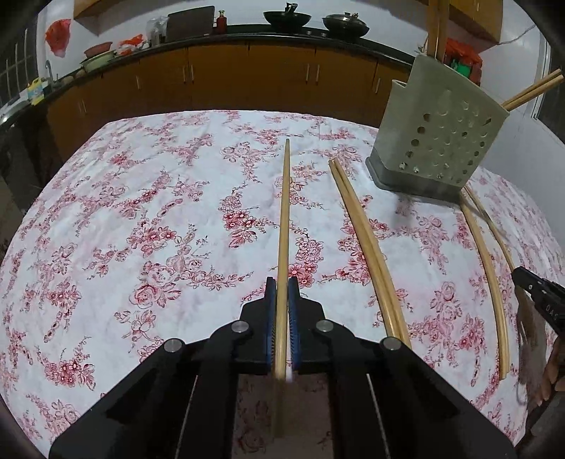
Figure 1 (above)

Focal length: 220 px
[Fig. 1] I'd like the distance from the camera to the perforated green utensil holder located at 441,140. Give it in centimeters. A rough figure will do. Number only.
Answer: 15
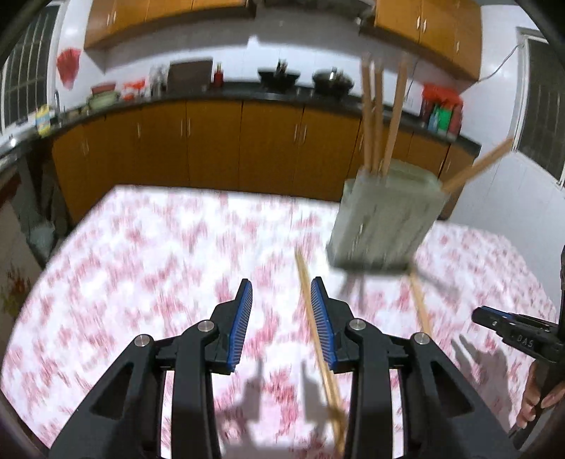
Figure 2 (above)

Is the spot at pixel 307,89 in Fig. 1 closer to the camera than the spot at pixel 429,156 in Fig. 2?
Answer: yes
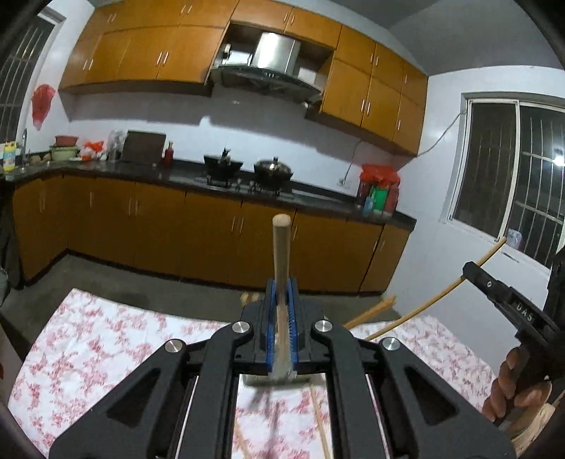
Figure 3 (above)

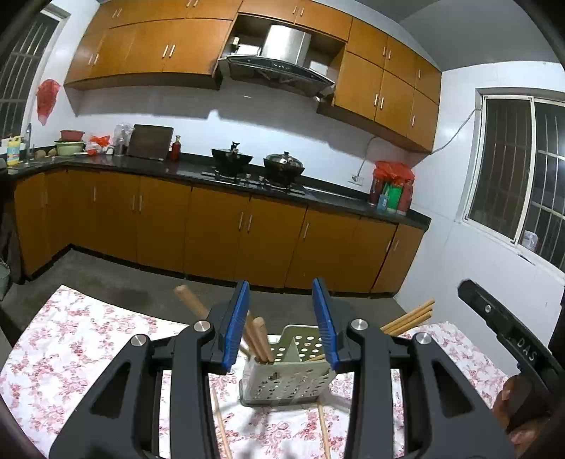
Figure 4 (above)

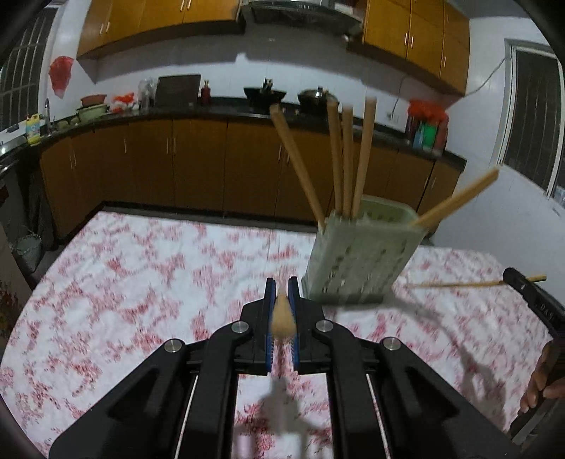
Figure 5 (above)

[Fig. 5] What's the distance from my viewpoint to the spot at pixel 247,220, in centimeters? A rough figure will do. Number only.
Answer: 160
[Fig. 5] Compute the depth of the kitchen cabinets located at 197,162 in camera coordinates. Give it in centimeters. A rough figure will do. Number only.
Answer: 132
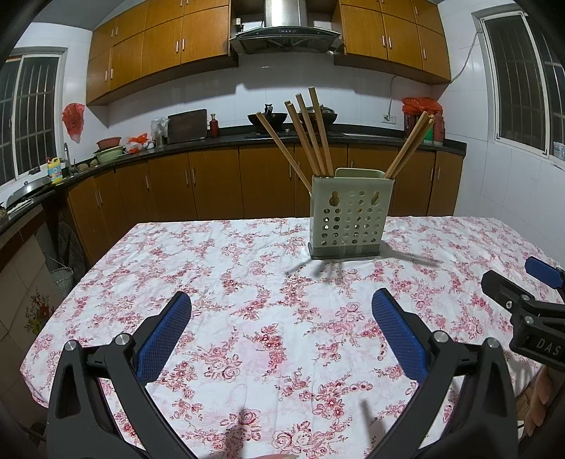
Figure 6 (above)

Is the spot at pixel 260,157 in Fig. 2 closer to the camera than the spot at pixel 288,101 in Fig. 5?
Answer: yes
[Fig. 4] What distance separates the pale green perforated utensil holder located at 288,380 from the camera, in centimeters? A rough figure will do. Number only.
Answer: 23
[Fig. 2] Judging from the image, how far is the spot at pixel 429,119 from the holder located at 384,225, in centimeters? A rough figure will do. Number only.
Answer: 189
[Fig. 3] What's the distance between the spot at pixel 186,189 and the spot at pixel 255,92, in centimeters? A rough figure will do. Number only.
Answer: 107
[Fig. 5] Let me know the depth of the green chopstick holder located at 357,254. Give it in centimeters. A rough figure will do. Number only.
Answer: 24
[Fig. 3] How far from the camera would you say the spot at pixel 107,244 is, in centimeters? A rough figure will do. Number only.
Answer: 126
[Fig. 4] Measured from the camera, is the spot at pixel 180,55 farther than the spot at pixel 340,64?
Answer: no
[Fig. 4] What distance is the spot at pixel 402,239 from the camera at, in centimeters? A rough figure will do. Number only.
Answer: 165
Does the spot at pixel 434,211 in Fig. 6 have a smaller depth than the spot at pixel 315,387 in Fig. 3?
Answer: no
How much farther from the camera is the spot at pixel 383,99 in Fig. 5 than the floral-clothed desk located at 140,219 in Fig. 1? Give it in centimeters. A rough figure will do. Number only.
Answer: 143
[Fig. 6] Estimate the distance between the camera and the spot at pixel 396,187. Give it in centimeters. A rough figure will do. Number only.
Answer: 152
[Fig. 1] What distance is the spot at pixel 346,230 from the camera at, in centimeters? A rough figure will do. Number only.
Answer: 16
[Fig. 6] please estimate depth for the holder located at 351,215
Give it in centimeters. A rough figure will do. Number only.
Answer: 33
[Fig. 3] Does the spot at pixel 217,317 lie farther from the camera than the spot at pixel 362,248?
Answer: no
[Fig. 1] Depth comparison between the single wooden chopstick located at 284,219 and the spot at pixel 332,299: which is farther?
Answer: single wooden chopstick located at 284,219
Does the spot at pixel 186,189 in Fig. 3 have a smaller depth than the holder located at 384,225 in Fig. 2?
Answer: no
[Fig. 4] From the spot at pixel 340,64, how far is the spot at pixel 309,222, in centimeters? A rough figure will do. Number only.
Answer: 129
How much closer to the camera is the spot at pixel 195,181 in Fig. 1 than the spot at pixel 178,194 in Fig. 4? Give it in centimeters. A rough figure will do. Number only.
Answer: 106
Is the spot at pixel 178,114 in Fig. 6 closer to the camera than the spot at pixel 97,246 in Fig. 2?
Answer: no
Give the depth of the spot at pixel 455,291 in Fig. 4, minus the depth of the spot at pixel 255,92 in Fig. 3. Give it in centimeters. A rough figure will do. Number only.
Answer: -39
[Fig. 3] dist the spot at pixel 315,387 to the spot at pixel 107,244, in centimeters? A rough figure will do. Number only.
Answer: 168
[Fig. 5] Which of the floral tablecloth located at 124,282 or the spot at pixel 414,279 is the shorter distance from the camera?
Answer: floral tablecloth located at 124,282
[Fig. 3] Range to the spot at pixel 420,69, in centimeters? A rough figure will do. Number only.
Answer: 148
